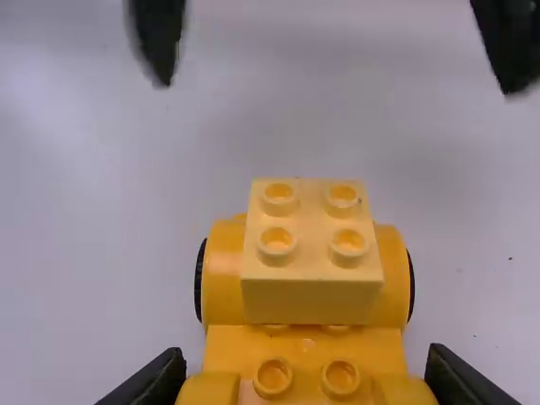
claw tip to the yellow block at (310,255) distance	3.0cm.
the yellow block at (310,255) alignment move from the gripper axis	Right by 0.1cm / up by 3.0cm.
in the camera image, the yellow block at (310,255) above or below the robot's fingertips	Above.
